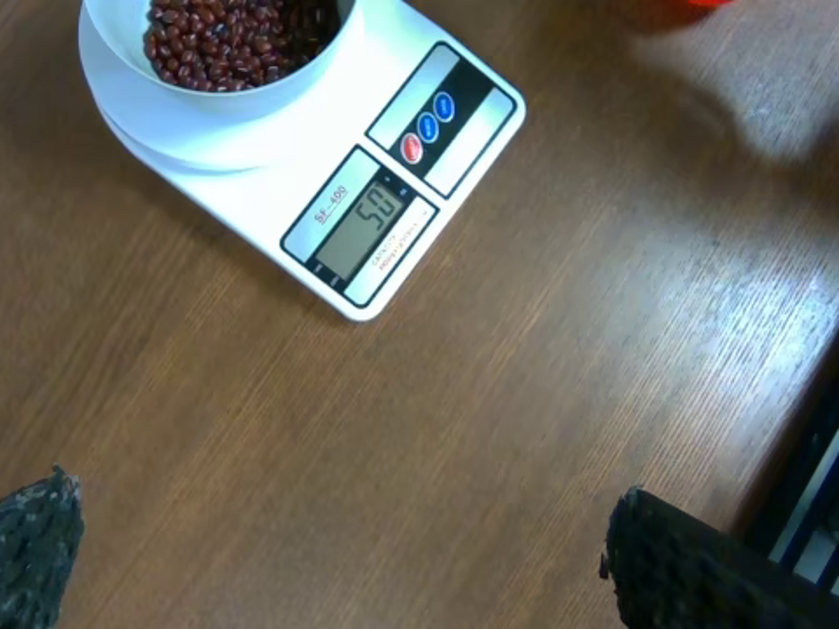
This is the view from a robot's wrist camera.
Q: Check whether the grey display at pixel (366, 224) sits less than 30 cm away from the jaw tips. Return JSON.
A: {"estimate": true}
